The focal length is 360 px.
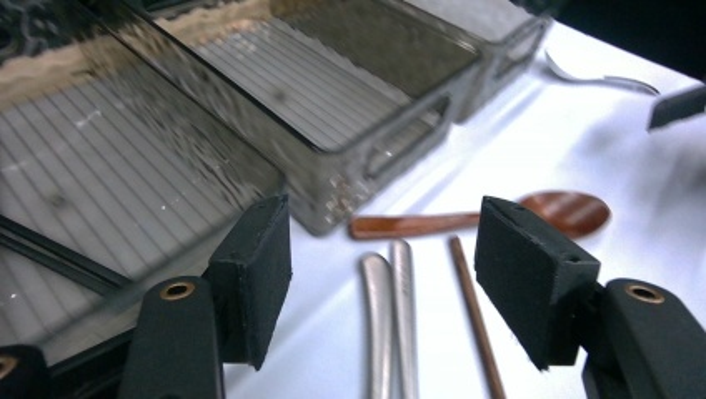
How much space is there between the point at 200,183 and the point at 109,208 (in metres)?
0.056

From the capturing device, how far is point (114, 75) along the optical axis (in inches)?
10.24

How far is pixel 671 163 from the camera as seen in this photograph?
31.8 centimetres

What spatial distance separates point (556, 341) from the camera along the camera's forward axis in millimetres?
73

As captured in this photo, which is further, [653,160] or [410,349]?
[653,160]

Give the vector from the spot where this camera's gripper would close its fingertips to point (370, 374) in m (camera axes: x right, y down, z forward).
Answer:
(-0.001, 0.080, 0.067)

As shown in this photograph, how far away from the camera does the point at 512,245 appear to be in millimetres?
83

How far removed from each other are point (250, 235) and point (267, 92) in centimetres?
26.1

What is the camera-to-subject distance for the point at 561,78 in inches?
15.11

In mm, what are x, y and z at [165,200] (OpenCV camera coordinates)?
(-121, 1, 232)

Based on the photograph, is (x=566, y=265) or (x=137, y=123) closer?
(x=566, y=265)

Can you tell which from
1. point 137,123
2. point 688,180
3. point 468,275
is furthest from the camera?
point 688,180

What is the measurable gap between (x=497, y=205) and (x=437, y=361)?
0.132 metres

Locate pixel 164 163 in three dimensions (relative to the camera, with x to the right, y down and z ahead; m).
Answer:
(-0.131, -0.025, 0.250)

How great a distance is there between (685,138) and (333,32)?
0.350m

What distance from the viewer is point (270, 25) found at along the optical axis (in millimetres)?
384

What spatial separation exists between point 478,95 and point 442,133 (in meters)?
0.052

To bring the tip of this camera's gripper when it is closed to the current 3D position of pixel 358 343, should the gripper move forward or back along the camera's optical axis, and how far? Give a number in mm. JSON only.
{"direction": "forward", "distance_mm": 80}

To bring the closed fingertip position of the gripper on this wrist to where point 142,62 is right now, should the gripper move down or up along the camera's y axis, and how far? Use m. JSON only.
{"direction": "up", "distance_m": 0.088}

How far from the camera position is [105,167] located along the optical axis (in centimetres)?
24.3

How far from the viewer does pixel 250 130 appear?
0.209m

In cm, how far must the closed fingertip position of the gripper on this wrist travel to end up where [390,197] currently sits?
14.5

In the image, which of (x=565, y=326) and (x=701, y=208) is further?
(x=701, y=208)

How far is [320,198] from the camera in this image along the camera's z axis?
7.93 inches

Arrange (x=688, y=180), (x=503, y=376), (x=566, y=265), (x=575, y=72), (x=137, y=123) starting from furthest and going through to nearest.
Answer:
(x=575, y=72) > (x=688, y=180) > (x=137, y=123) > (x=503, y=376) > (x=566, y=265)

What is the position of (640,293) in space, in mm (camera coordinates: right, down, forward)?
(53, 17, 66)

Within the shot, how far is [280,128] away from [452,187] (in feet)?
0.469
